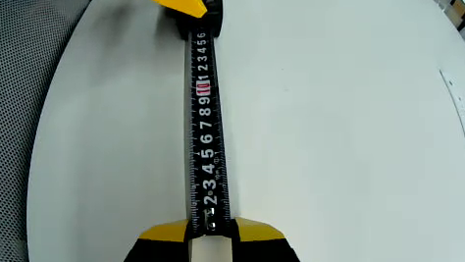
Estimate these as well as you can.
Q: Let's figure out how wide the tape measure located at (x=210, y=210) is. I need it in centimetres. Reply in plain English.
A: To grasp the tape measure located at (x=210, y=210), the gripper must open about 2.2cm.
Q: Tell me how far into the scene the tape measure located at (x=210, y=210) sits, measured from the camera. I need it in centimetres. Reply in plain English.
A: The camera is separated from the tape measure located at (x=210, y=210) by 11.6cm.
